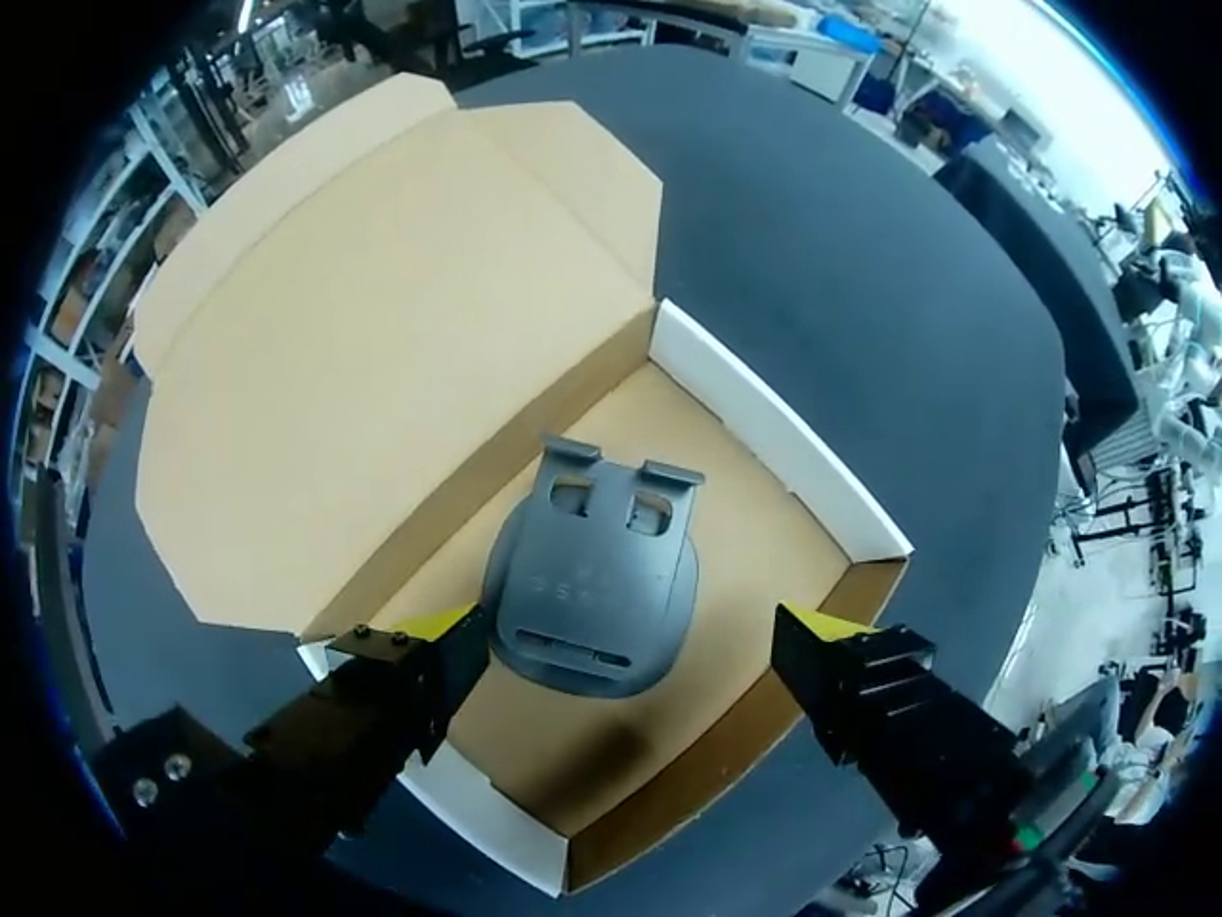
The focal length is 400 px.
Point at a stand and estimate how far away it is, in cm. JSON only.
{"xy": [589, 585], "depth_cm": 14.6}
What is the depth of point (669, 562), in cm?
15.1
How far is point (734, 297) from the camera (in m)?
0.200
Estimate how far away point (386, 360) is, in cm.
11.8
